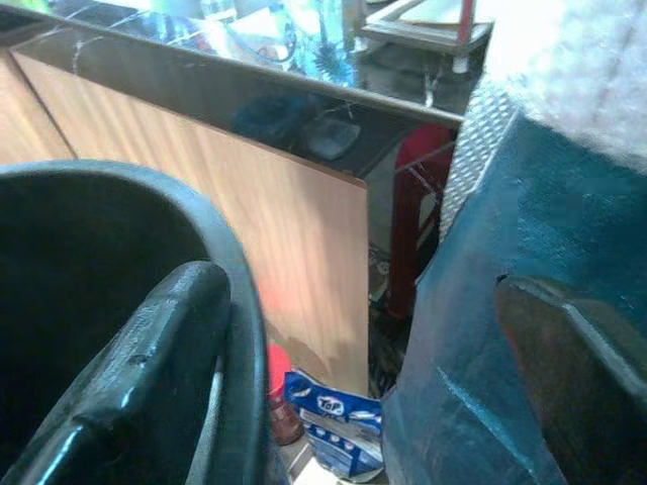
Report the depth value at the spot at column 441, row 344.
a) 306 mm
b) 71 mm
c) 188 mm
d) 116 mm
a) 306 mm
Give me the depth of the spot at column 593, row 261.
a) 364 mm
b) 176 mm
b) 176 mm
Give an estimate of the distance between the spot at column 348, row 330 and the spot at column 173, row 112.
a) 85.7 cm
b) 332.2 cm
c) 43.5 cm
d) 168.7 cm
c) 43.5 cm
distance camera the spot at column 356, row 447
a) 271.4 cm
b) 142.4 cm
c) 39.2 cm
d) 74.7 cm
d) 74.7 cm
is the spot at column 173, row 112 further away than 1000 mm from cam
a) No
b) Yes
a) No
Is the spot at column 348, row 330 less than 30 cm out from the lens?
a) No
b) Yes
a) No
